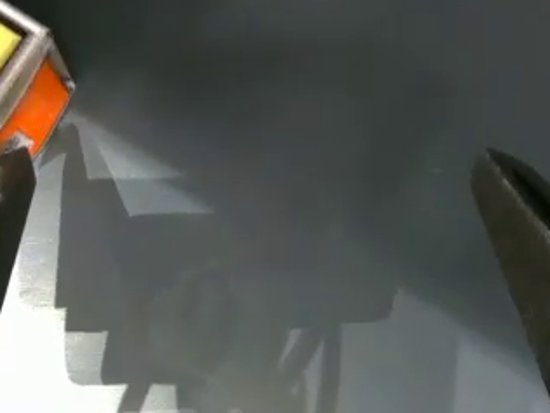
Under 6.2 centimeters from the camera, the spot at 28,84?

No.

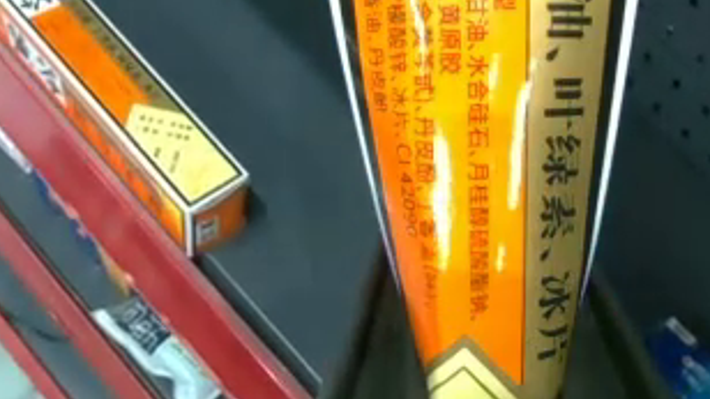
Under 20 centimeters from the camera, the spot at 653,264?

No.

